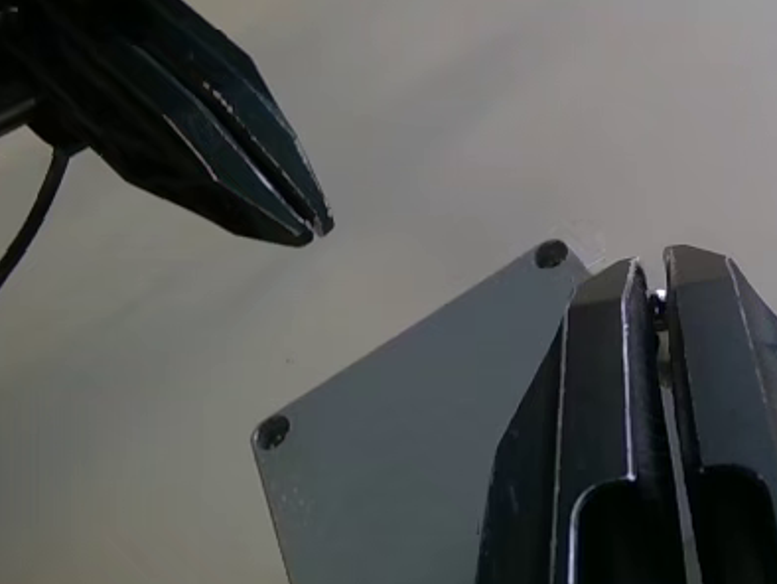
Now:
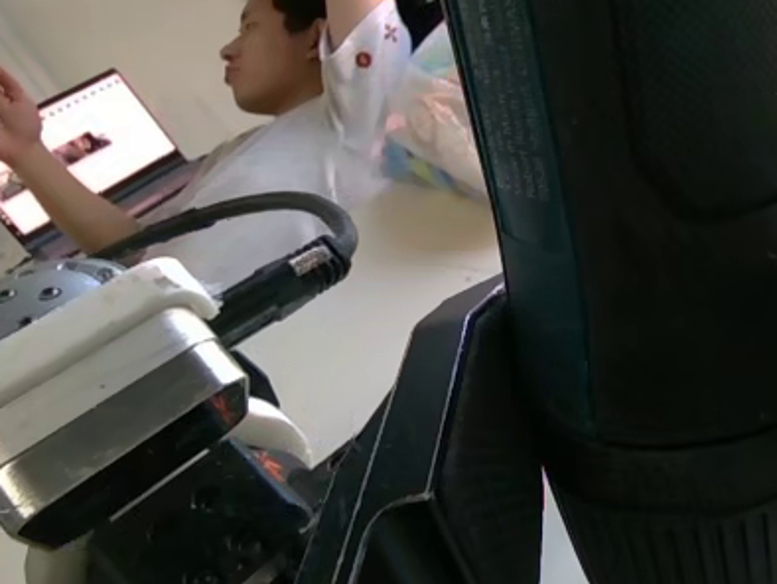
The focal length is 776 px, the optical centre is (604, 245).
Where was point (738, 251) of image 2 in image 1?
moved
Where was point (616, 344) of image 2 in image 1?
moved
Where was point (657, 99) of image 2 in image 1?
moved
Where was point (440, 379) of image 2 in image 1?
on the gripper
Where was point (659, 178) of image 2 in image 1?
moved
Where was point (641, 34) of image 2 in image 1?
moved
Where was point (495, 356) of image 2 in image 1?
on the gripper
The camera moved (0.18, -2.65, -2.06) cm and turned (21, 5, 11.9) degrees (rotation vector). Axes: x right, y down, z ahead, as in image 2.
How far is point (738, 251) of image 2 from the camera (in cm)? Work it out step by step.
In image 1: it moved, so can't triangulate
Depth by eye ≈ 6.9 cm
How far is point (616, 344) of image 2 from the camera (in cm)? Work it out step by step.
In image 1: it moved, so can't triangulate
Depth by eye ≈ 7.2 cm
